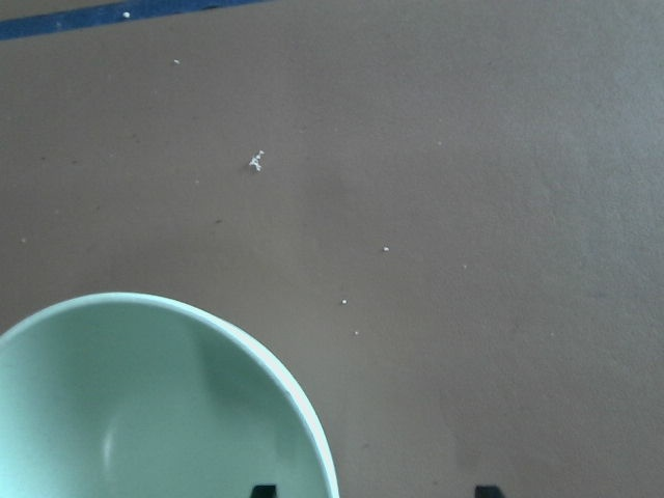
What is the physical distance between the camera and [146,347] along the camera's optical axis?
174mm

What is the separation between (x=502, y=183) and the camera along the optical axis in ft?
0.609

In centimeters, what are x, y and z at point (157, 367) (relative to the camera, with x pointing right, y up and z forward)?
(-6.7, -4.6, 18.3)

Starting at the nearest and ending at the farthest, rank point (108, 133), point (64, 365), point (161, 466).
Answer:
point (64, 365) < point (161, 466) < point (108, 133)

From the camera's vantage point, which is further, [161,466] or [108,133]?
[108,133]

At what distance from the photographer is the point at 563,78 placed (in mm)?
185

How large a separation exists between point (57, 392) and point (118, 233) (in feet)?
0.228

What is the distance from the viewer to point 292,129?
201 mm

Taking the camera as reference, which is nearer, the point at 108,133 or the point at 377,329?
the point at 377,329

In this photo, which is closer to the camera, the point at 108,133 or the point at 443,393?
the point at 443,393

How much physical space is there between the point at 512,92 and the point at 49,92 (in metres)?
0.205

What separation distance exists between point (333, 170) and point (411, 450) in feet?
0.374

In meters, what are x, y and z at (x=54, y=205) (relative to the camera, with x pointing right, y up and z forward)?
(-0.126, 0.019, 0.217)

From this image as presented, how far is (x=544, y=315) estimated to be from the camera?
0.588 ft

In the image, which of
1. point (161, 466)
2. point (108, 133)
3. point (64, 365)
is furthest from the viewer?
point (108, 133)

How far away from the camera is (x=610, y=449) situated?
172 millimetres

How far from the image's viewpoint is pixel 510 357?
18.0cm

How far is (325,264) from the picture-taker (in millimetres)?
194

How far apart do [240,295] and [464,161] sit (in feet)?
0.346

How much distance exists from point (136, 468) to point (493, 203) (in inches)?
6.88

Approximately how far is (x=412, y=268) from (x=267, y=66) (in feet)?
0.346

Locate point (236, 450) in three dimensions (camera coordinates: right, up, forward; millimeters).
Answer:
(-37, -78, 185)

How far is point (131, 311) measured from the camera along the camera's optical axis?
0.498 ft
